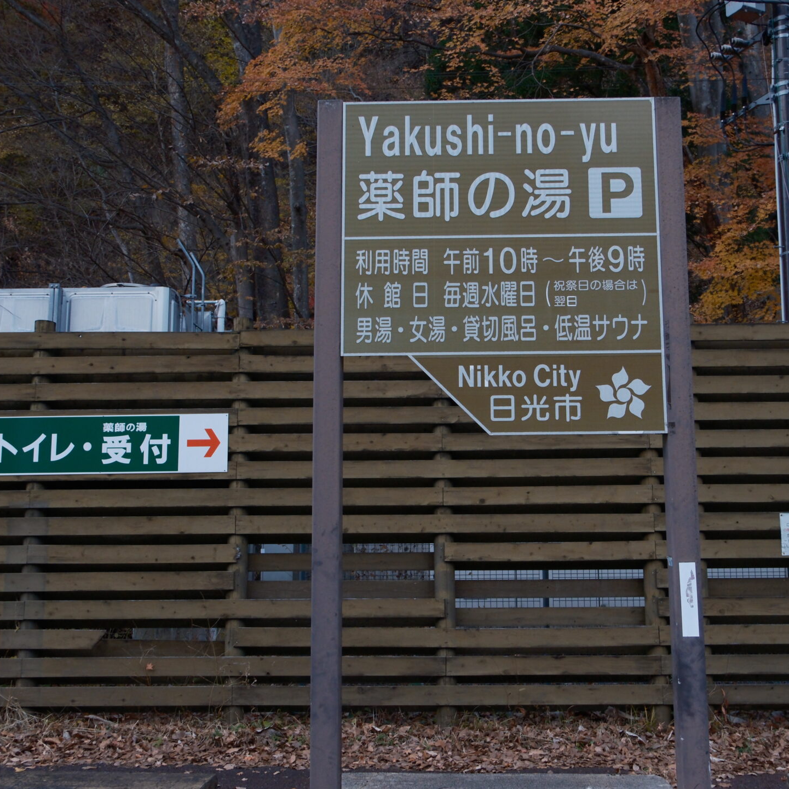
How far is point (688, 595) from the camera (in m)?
4.301
